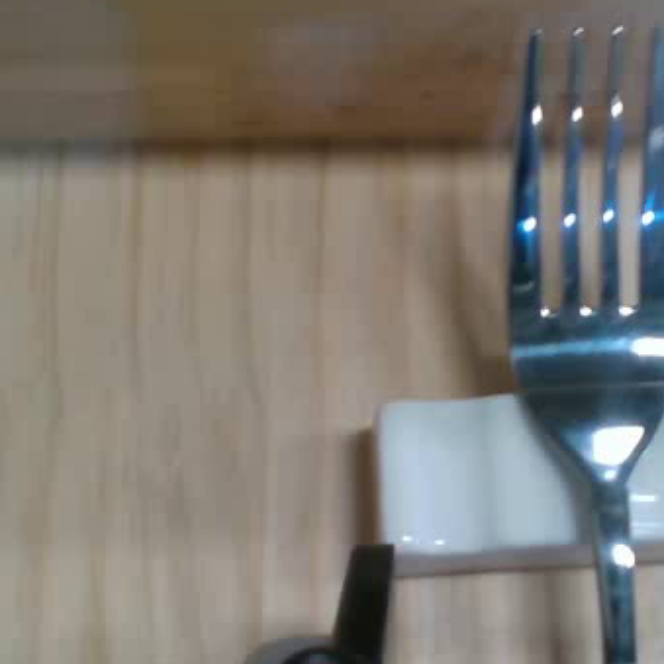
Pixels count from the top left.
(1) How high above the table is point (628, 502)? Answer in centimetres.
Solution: It's 1.8 centimeters up.
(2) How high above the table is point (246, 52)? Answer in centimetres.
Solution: Its height is 3.4 centimeters.
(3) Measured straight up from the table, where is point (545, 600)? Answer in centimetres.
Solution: Its height is 0.0 centimeters.
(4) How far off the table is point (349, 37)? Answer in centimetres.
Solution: Its height is 3.9 centimeters.
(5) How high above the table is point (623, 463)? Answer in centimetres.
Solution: It's 2.0 centimeters up.
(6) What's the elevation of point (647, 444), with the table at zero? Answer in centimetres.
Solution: Its height is 2.0 centimeters.
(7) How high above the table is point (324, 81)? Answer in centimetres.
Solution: It's 2.5 centimeters up.
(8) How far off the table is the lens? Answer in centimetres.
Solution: The camera is at 23.4 centimeters.
